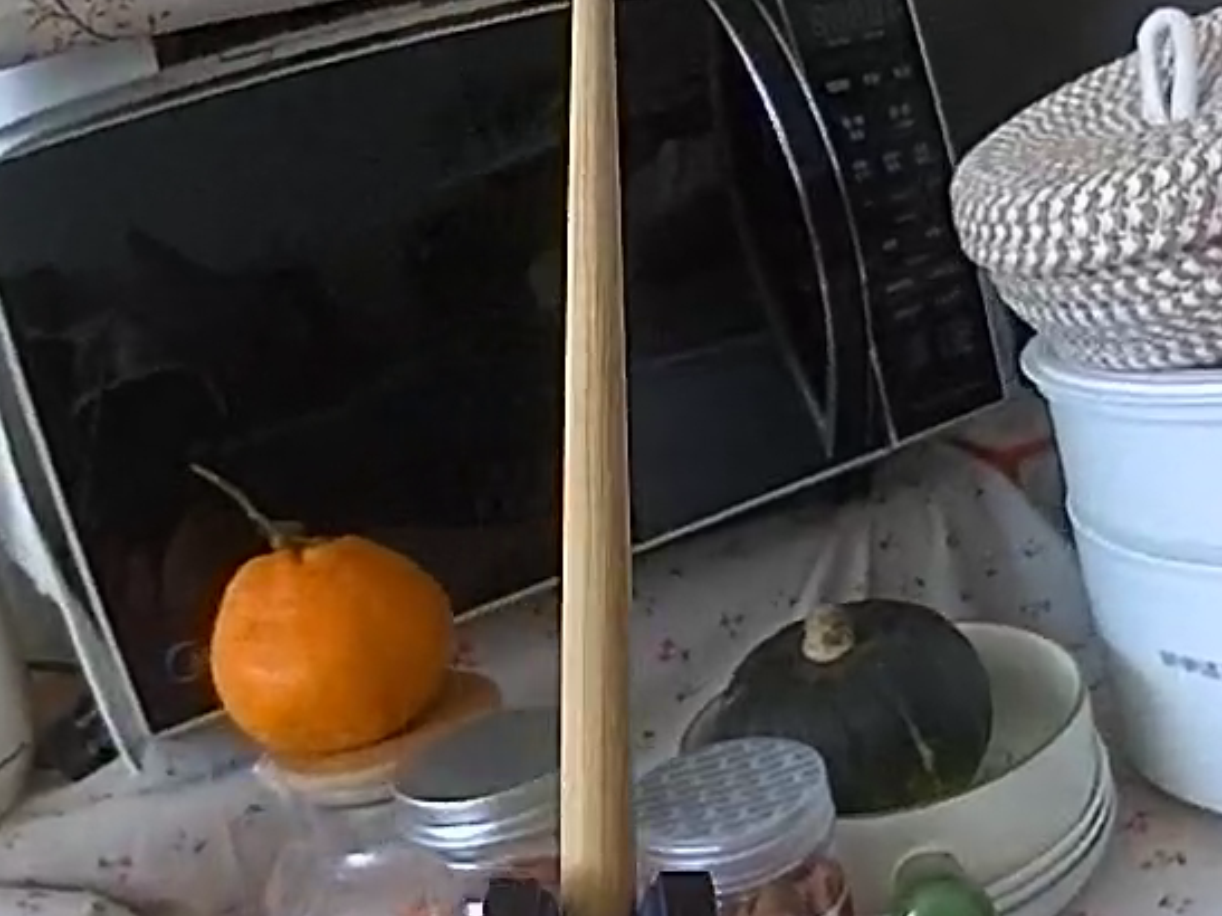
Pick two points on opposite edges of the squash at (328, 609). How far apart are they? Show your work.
Real size ≈ 7.8 cm
Edge pixels: (214, 617), (448, 601)
Size in the image = sqrt((448 - 214)^2 + (617 - 601)^2) = 235 px
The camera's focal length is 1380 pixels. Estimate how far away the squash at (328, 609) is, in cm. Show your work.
Distance from the camera = focal length * real size / size in the image = 1380 * 7.8 / 235 = 45.8 cm
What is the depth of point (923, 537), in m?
0.717
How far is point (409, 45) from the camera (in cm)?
53.0
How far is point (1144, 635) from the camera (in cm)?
47.1
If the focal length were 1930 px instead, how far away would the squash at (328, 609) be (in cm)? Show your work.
Distance from the camera = focal length * real size / size in the image = 1930 * 7.8 / 235 = 64.1 cm
